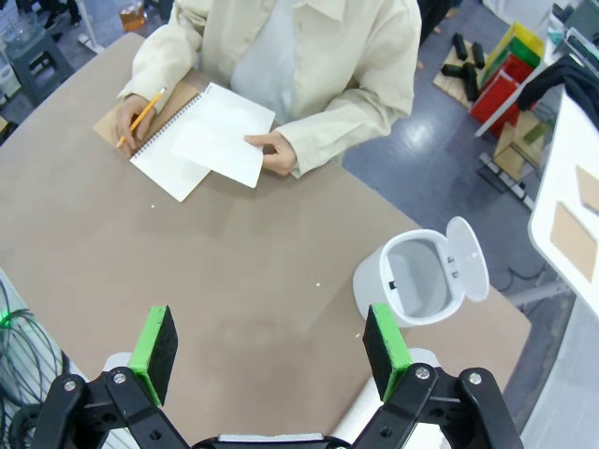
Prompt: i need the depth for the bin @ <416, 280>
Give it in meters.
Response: approx. 0.551 meters

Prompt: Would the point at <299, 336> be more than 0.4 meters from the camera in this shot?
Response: yep

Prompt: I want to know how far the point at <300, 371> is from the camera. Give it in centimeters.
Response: approx. 51.6 centimeters

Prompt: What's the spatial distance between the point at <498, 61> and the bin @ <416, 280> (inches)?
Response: approx. 80.9 inches

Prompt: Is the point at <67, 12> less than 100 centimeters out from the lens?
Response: nope

